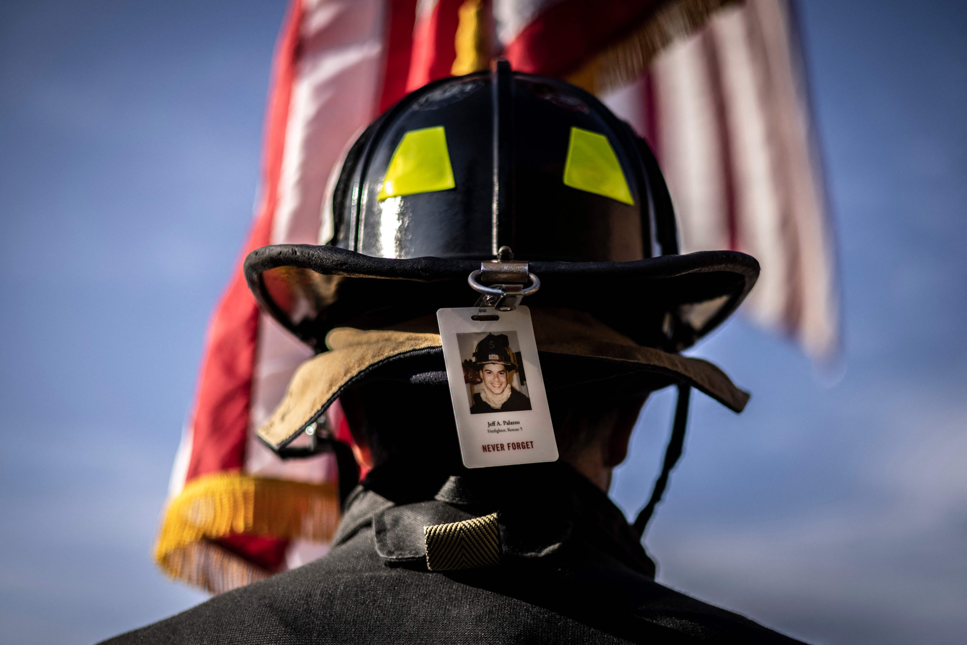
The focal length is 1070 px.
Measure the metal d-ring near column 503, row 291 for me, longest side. About 0.038 metres.
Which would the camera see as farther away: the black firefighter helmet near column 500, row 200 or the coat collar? The black firefighter helmet.
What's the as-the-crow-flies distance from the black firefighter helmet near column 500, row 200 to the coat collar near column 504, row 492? About 0.185 metres.
